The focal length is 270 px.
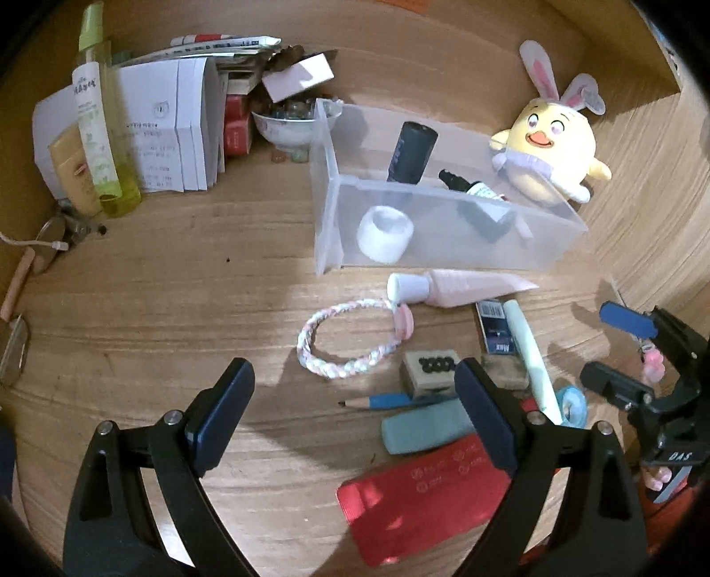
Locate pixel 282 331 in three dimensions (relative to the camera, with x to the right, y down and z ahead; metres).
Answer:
(-0.044, 0.027, 0.160)

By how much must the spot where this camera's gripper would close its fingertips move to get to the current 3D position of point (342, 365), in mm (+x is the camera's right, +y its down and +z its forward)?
(-7, 10, 20)

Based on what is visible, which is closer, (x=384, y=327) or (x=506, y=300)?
(x=384, y=327)

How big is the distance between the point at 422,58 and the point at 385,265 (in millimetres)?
317

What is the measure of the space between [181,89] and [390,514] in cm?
30.9

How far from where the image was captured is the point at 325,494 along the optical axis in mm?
108

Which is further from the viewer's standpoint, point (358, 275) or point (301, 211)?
point (301, 211)

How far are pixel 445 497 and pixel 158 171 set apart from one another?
1.096 ft

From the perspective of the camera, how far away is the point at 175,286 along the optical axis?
0.529ft

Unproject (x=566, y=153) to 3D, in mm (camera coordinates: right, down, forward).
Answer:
(300, -190, 266)

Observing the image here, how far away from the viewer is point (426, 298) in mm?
183

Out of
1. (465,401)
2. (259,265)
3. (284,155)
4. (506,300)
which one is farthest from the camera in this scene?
(284,155)

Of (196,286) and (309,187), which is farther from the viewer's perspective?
(309,187)

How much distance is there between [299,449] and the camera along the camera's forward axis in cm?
12.1

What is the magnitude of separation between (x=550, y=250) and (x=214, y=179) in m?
0.343

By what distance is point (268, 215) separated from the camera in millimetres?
219

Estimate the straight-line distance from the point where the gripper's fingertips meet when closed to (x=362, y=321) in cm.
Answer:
4.7

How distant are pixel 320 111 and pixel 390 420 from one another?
233mm

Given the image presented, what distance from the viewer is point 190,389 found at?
0.125m

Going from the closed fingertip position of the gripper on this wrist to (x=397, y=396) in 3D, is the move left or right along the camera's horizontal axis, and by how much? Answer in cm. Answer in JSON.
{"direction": "right", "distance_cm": 2.3}

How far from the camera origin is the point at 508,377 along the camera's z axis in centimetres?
14.7

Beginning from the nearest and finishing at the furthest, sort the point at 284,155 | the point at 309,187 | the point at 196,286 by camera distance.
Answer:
the point at 196,286 < the point at 309,187 < the point at 284,155

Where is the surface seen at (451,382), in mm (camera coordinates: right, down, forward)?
(52, 52, 136)

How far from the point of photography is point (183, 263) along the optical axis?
17.4cm

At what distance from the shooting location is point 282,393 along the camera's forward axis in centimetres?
13.8

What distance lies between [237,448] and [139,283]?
0.137 metres

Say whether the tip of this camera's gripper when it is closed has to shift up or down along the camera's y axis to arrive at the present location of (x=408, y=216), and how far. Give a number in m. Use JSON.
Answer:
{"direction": "up", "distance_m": 0.078}
